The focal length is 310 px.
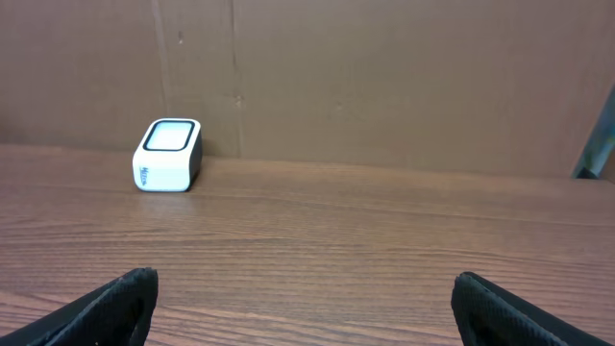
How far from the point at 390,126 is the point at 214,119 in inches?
13.57

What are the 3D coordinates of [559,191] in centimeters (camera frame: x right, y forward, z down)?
(45.9, 55.6, 3.6)

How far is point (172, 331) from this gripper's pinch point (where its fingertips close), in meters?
0.25

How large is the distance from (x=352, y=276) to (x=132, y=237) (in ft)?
0.93

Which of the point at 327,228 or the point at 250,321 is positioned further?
the point at 327,228

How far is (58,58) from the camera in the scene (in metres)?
0.60

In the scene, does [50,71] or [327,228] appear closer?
[327,228]

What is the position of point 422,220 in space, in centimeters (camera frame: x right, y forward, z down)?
(17.4, 46.0, 7.2)

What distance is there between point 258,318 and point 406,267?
18.2 centimetres

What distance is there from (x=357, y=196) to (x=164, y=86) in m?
0.42

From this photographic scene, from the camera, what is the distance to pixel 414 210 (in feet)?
1.59

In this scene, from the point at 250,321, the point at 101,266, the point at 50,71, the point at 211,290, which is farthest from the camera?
the point at 50,71

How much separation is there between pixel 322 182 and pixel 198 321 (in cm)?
32.1

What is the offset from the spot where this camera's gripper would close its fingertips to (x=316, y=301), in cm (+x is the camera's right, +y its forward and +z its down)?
(1.2, 22.4, 9.8)

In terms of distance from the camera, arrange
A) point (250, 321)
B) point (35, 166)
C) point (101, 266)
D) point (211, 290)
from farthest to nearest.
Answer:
point (35, 166) > point (101, 266) > point (211, 290) > point (250, 321)

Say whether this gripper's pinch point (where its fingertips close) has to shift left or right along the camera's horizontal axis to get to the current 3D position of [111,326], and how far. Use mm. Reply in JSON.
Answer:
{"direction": "left", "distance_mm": 47}

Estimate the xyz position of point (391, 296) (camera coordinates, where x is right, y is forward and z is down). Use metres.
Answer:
(0.092, 0.327, 0.131)

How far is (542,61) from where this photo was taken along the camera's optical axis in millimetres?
521

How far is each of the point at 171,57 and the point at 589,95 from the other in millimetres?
749

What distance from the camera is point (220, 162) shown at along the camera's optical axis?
618mm

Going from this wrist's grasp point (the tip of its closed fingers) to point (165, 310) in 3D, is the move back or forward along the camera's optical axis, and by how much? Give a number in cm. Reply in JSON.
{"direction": "forward", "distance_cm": 20.7}

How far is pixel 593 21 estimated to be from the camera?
49.0 centimetres

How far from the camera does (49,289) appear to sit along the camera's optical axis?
320mm

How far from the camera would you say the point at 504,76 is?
1.759 ft

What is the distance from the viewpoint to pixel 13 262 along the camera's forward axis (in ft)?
1.16

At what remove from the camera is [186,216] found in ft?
1.47
